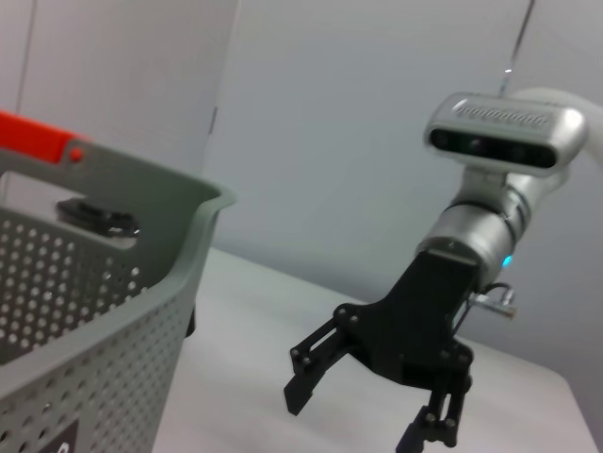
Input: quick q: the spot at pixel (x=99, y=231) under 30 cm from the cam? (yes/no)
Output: No
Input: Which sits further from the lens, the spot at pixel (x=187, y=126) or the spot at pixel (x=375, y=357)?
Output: spot at pixel (x=187, y=126)
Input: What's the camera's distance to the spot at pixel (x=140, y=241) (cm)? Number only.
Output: 38.1
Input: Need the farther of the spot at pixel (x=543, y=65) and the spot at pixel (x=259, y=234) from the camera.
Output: spot at pixel (x=259, y=234)
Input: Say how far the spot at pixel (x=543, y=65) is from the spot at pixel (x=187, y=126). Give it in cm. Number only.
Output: 49.6
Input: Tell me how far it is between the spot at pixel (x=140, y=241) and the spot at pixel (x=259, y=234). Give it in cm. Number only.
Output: 52.7
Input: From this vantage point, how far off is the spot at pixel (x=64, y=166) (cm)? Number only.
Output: 38.9
